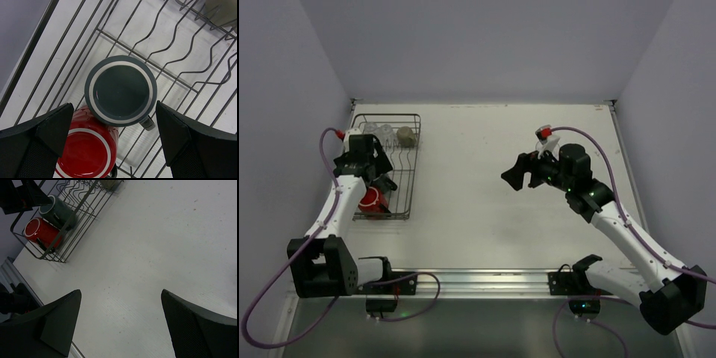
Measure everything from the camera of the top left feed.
(1) How far into the scene is the dark green mug at (120, 90), counting from the camera?
Solution: About 6.3 in
(2) How far into the scene is the spot at pixel (31, 43), counting from the camera?
Solution: About 10.3 in
(3) How far into the scene is the red mug at (87, 148), counting from the camera?
Solution: About 6.6 in
